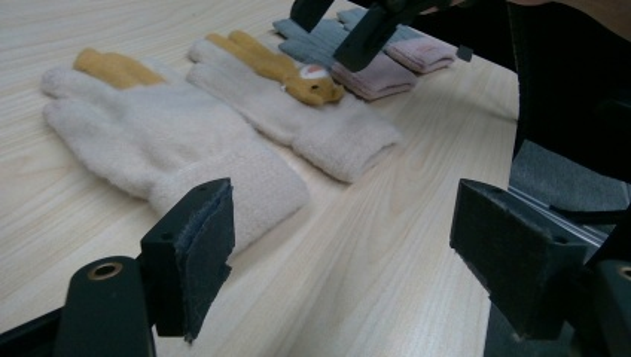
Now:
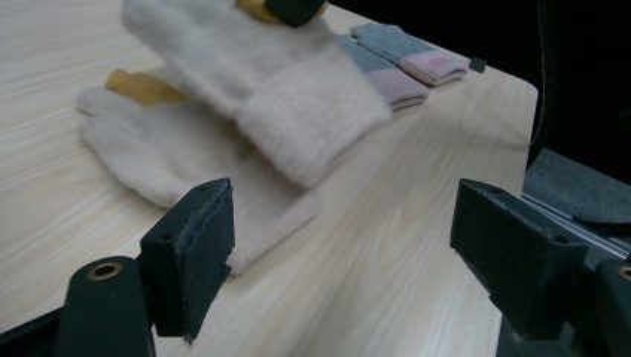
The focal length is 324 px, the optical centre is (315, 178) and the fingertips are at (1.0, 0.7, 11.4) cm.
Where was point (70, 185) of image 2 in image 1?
[34, 173]
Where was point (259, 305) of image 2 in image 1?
[243, 300]
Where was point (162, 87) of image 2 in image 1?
[137, 68]
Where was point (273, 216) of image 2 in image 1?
[256, 206]
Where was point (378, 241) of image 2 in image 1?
[366, 232]
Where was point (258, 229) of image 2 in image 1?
[241, 221]
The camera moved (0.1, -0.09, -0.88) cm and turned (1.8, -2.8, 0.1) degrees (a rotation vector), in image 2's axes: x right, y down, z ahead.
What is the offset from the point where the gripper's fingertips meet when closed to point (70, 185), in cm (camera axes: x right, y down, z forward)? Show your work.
In image 1: (34, 173)
Lens distortion: small
Corrected for the turn = (34, 173) rotated by (-1.8, 2.8, -0.1) degrees = (61, 184)
Shift in x = 61 - 70 = -9 px, too small to triangulate
Depth ≈ 18.8 cm
Right of the camera ≈ -14.4 cm
Down from the camera ≈ 0.4 cm
Offset = (right, down, depth) - fingertips = (-14.4, 0.4, 18.8) - (1.0, 0.7, 11.4) = (-15.4, -0.3, 7.4) cm
Between the fingers? no
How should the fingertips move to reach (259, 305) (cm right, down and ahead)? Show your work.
In image 1: (243, 300)
Lens distortion: small
Corrected for the turn = (243, 300) rotated by (-1.8, 2.8, -0.1) degrees = (259, 311)
Shift in y = 311 - 305 = 6 px, too small to triangulate
Depth ≈ 15.9 cm
Right of the camera = (x - centre x) × depth / focal length = (259 - 315) × 15.9 / 324 = -2.7 cm
Down from the camera = (y - centre y) × depth / focal length = (305 - 178) × 15.9 / 324 = 6.2 cm
Offset = (right, down, depth) - fingertips = (-2.7, 6.2, 15.9) - (1.0, 0.7, 11.4) = (-3.7, 5.5, 4.5) cm
Between the fingers? no
